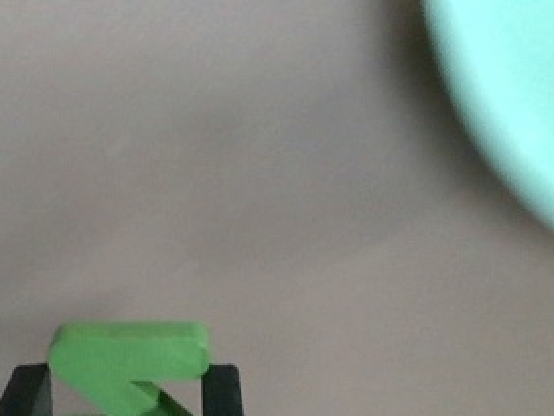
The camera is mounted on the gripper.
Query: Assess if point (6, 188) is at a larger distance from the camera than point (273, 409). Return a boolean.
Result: false
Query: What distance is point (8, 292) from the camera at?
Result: 21.5 cm
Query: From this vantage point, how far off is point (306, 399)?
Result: 24.4 cm
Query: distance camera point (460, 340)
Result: 24.9 cm
